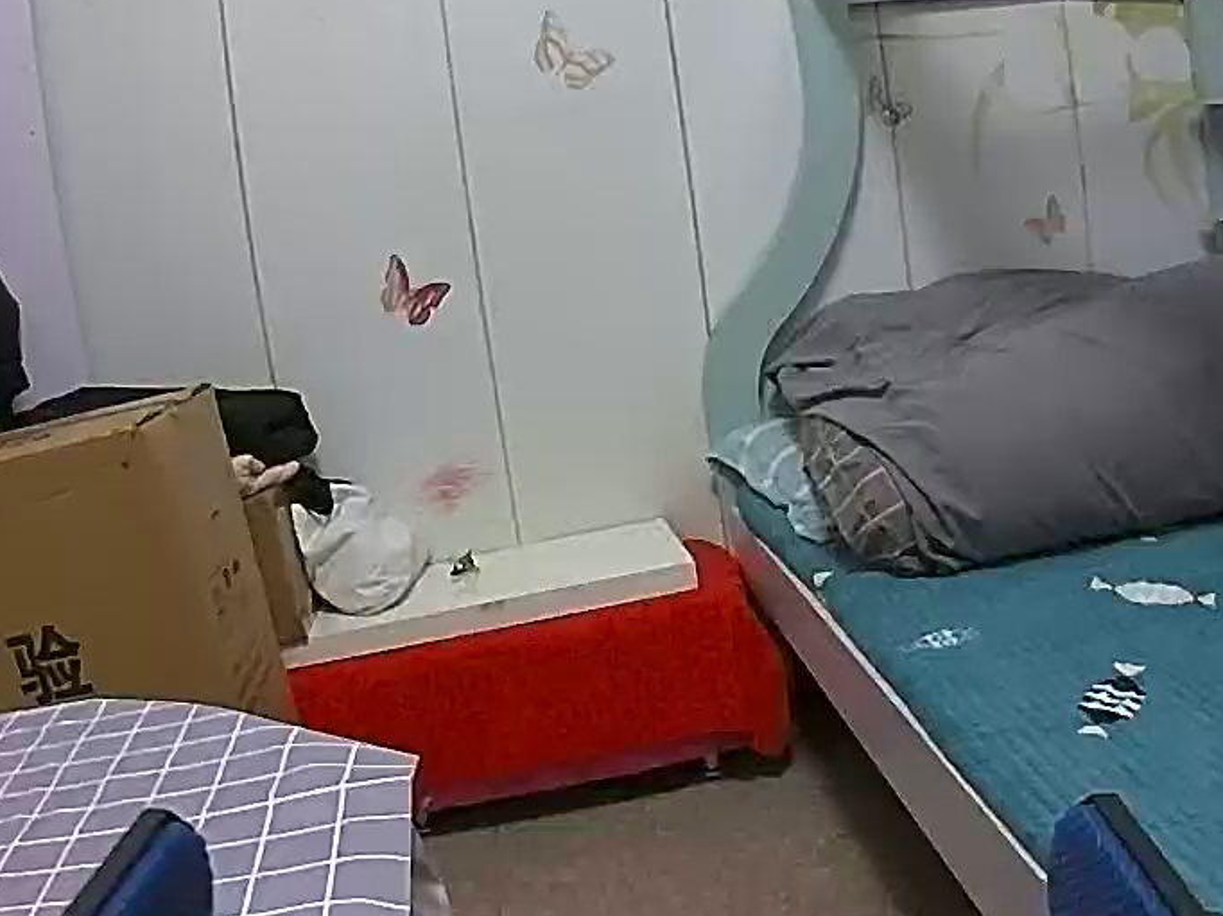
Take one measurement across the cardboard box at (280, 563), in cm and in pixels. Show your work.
True size ≈ 24.0 cm
Endpoints: (263, 496), (301, 640)
Apparent size = √((301 - 263)² + (640 - 496)²) = 149 px
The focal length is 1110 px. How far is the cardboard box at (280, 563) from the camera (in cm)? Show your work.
Depth = focal length · true size / apparent size = 1110 · 24.0 / 149 = 178.8 cm
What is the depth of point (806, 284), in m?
1.997
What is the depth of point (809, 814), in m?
1.719
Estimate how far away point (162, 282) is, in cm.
185.8
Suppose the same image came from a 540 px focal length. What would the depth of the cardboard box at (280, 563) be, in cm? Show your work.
Depth = focal length · true size / apparent size = 540 · 24.0 / 149 = 87.0 cm
